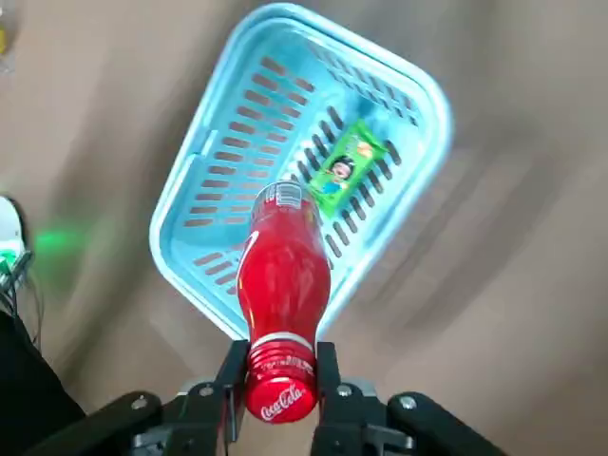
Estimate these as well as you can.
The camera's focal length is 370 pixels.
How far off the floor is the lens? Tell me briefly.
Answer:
The camera is 50.2 cm above the floor.
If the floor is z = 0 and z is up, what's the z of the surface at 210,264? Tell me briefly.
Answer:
The surface at 210,264 is 13.3 cm above the floor.
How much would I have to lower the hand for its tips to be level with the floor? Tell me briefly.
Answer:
The tool tip's height over the floor is 37.0 cm.
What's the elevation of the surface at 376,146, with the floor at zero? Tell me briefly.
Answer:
Relative to the floor, the height of the surface at 376,146 is 3.1 cm.
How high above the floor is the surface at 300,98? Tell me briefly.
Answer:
The surface at 300,98 is 5.0 cm above the floor.
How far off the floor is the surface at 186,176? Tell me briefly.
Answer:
Relative to the floor, the height of the surface at 186,176 is 17.9 cm.
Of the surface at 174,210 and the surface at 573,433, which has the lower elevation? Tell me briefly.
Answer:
The one that's lower is the surface at 573,433.
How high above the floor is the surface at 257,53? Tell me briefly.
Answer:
Relative to the floor, the height of the surface at 257,53 is 16.1 cm.
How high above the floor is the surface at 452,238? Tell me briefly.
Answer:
The surface at 452,238 is 0.0 cm above the floor.
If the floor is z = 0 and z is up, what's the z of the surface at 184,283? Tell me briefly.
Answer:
The surface at 184,283 is 18.4 cm above the floor.
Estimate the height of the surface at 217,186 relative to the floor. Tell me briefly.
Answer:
Measured up from the floor, the surface at 217,186 is at 12.4 cm.
